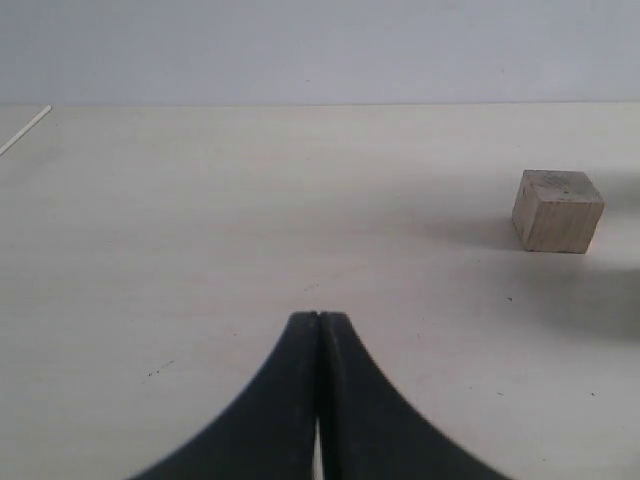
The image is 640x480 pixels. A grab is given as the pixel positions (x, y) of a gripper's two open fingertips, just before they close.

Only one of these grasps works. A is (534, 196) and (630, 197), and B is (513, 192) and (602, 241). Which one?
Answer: B

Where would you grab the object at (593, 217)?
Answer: [[499, 217], [608, 215]]

